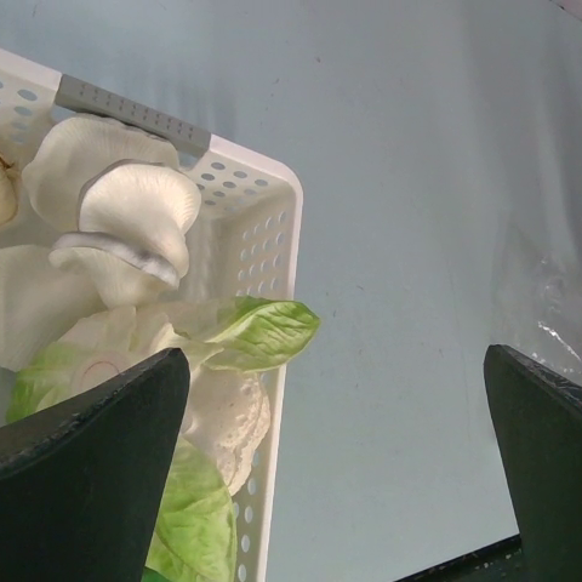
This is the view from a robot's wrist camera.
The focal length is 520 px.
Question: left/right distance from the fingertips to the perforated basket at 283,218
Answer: left 0.034 metres

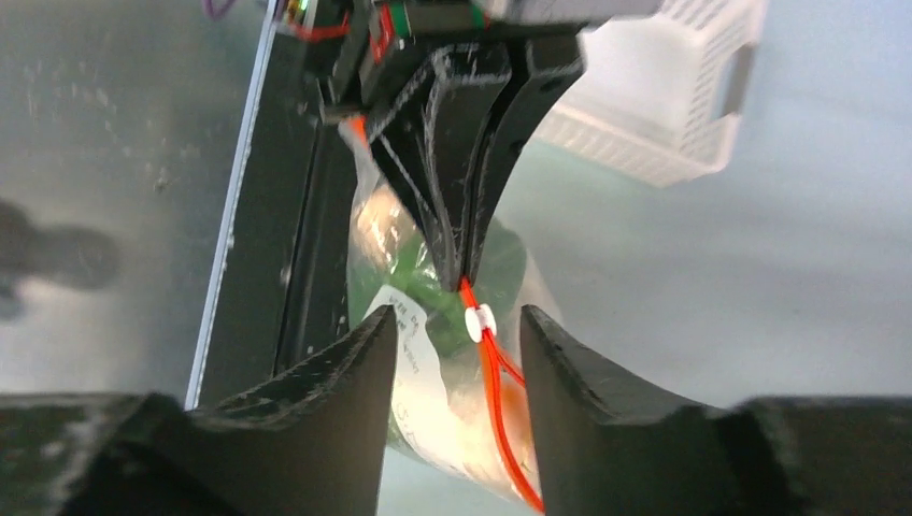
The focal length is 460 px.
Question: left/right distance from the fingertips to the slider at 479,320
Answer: right 0.009 metres

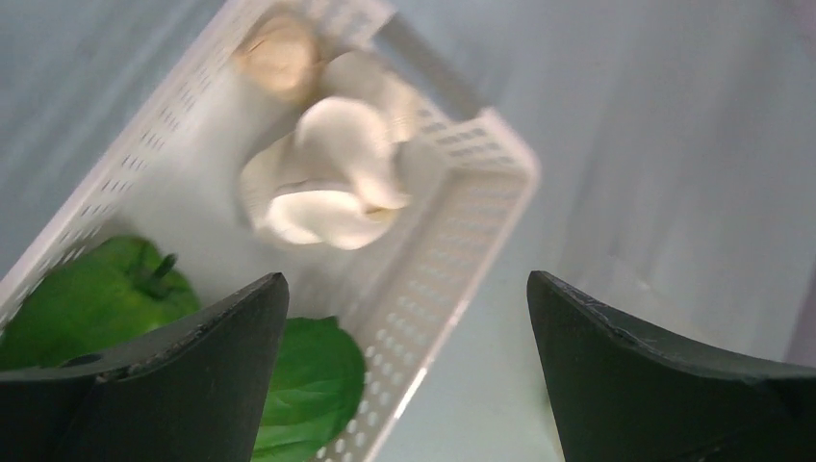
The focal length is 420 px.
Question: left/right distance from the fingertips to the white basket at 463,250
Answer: right 0.040 metres

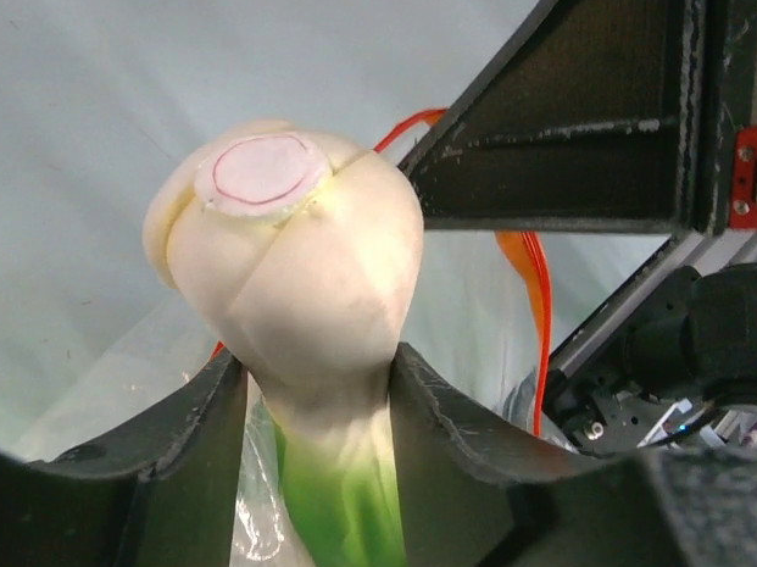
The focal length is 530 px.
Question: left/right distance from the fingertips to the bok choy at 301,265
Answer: left 0.004 metres

